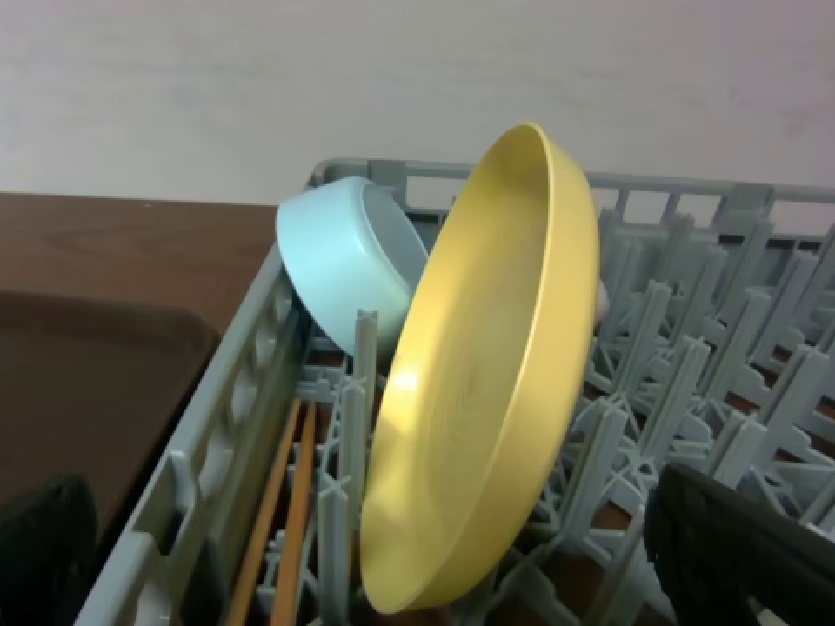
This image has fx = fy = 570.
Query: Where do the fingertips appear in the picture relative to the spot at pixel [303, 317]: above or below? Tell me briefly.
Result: The fingertips appear below the spot at pixel [303, 317] in the picture.
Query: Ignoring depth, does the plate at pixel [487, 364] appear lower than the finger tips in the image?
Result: No.
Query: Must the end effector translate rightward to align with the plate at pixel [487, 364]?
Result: yes
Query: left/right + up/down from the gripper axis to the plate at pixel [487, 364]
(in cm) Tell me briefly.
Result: Go 5.3cm right and 5.0cm down.
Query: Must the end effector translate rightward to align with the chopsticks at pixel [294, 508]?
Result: no
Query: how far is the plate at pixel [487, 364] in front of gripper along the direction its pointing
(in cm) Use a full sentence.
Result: Depth-wise, along the approach, the plate at pixel [487, 364] lies in front of the fingers by 13.9cm.
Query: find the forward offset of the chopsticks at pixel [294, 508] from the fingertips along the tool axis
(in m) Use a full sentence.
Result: Ignoring sideways offset, the chopsticks at pixel [294, 508] is ahead of the fingertips along the tool axis by 0.127m.
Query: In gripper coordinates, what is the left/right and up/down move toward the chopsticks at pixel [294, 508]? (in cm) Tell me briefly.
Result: It's 3.2cm left and 12.0cm down in the gripper's frame.
